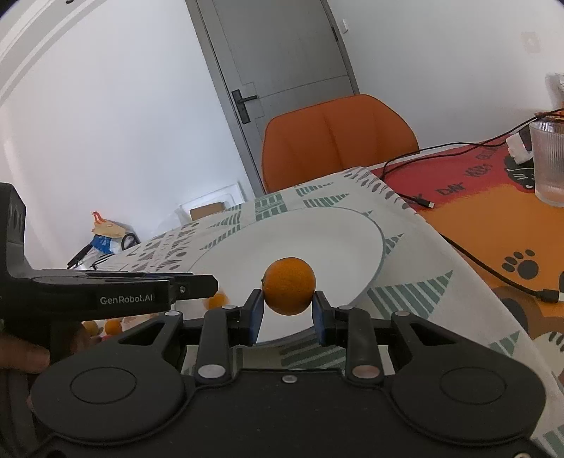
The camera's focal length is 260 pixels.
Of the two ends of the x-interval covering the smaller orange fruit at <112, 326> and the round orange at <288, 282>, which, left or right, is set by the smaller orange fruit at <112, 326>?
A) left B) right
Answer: A)
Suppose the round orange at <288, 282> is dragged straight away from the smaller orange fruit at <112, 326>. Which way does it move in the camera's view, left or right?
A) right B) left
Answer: A)
